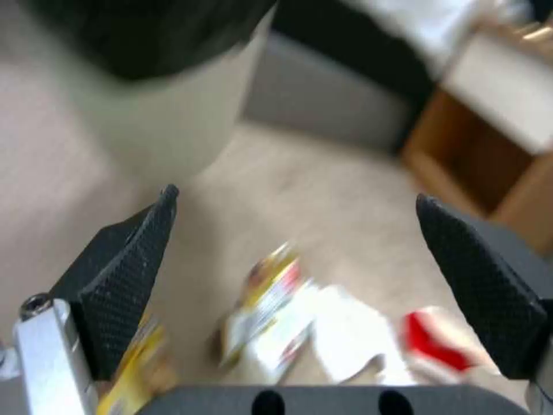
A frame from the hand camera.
Find a red packet and give the pixel. -> (438, 346)
Find the depth of the spot at pixel (408, 65). Measure in inches. -> ~35.1 inches
